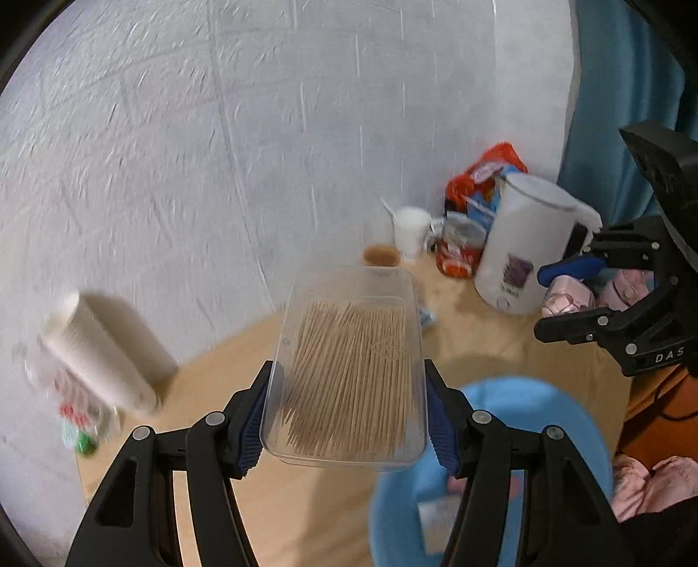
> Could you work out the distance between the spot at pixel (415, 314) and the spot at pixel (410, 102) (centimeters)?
40.9 cm
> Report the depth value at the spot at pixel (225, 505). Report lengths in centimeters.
4.2 cm
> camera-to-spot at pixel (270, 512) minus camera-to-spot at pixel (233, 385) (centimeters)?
-11.7 cm
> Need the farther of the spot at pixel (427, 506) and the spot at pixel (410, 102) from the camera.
the spot at pixel (410, 102)
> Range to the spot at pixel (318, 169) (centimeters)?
32.6 cm
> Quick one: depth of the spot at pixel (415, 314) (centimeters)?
11.9 cm
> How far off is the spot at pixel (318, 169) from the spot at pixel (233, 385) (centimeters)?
31.2 cm
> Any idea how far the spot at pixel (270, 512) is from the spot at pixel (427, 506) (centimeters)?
16.5 cm
